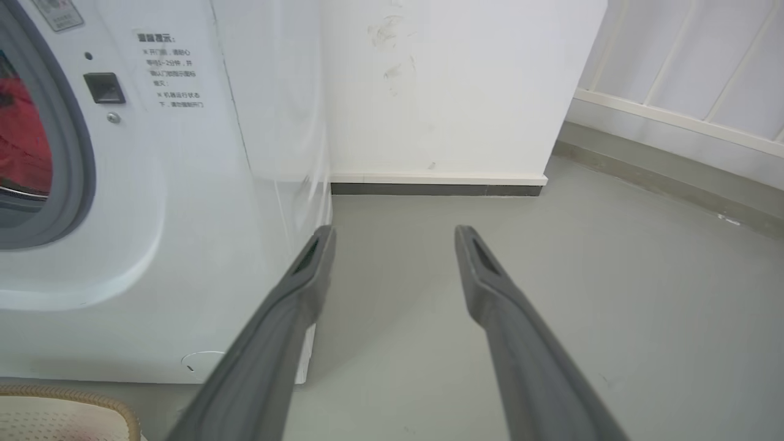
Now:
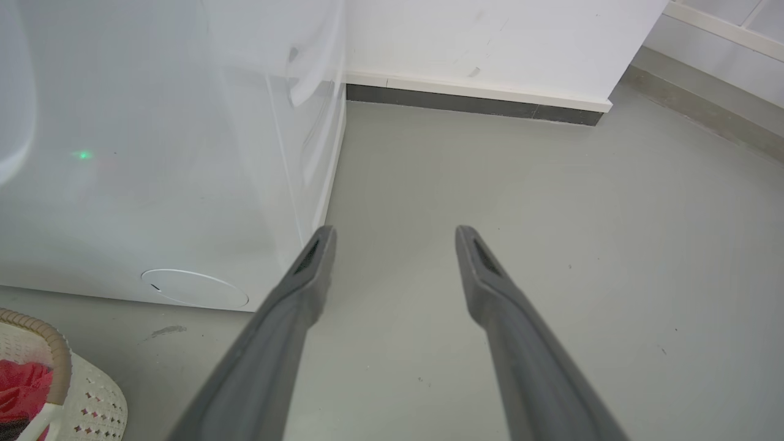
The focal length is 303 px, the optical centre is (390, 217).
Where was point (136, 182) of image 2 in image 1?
[197, 286]
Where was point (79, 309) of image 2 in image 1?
[114, 394]
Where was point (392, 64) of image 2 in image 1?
[367, 165]
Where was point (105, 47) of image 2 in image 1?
[201, 219]
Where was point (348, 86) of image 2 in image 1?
[332, 184]
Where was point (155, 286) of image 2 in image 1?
[190, 368]
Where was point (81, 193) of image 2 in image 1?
[156, 296]
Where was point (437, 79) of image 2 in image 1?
[404, 173]
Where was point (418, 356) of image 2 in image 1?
[403, 408]
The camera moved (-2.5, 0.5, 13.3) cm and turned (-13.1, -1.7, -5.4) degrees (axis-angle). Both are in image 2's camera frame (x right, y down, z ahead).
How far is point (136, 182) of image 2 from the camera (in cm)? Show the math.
Same point in image 1: (197, 286)
Lens distortion: small
Without the rotation = (197, 286) rotated by (13.1, 1.7, 5.4) degrees = (211, 198)
Parallax in x = 211 − 136 = 75 px
Pixels from centre = 211 − 390 = -179 px
Depth = (focal length × move right − pixels from centre × move ahead) / parallax = (303 × (-2.5) − (-179) × 13.3) / 75 = (-757.5 − (-2380.7)) / 75 = 1623.2 / 75 = 21.6 cm
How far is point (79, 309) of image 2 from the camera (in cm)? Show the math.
Same point in image 1: (114, 394)
Lens distortion: too large to triangulate
Depth by eye ≈ 39.6 cm
